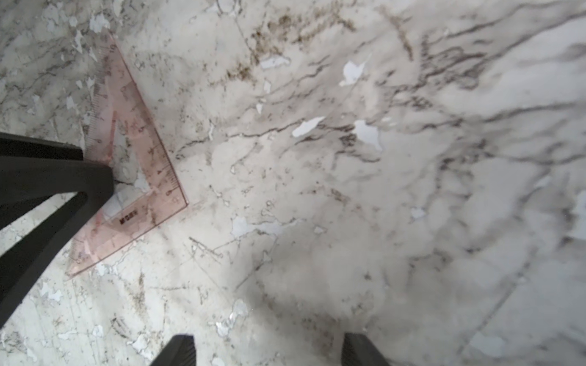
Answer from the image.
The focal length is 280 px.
the surface at x=431, y=148 range from camera:
3.8 inches.
distance camera to the surface at x=313, y=152:
4.1 inches.
depth at the surface at x=385, y=249:
3.9 inches.
the surface at x=532, y=350 distance from viewpoint:
3.6 inches.
camera depth of the surface at x=95, y=41:
5.1 inches.
the surface at x=558, y=355 camera range:
3.5 inches.
the surface at x=47, y=339 depth value:
5.8 inches.
